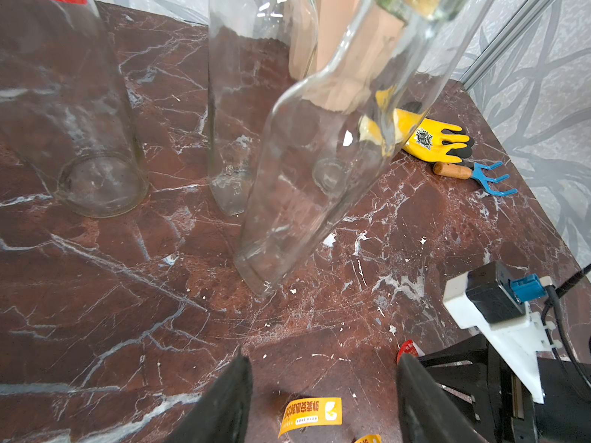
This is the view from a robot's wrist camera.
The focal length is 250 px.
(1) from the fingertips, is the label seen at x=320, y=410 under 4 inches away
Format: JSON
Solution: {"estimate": false}
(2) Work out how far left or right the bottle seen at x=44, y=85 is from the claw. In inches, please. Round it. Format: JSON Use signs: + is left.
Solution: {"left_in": 6}
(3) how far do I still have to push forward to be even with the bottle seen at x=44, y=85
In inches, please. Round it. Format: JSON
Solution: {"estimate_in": 3}
